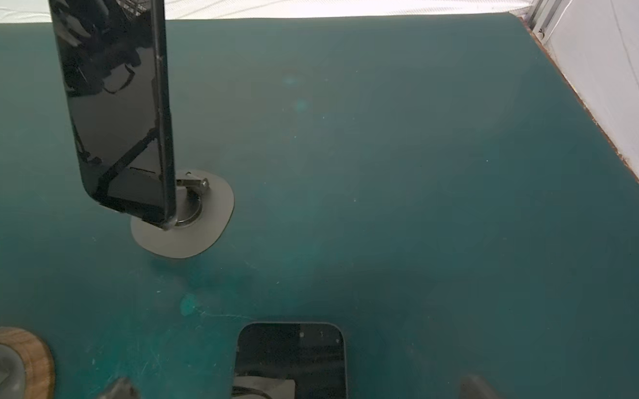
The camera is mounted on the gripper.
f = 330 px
**Measure how far the phone at pixel (289, 364) and point (107, 244) are from each other.
A: 0.17 m
B: 0.34 m**
A: 0.17 m

**What's the range from the camera to point (533, 343)?
A: 0.23 m
B: 0.06 m
C: 0.12 m
D: 0.03 m**
A: 0.23 m

**Is point (148, 327) nearer the camera than point (107, 244), or is it the reverse?
A: point (107, 244)
B: point (148, 327)**
B: point (148, 327)

**How far does the camera sit from the phone at pixel (289, 364)?
A: 0.21 m
B: 0.41 m
C: 0.10 m**
A: 0.21 m

**Does point (207, 28) appear closer to the camera than point (206, 297) in this picture?
A: No
B: Yes**
A: No

**nearer the camera? point (77, 288) or point (534, 0)
A: point (534, 0)
B: point (77, 288)**
B: point (77, 288)

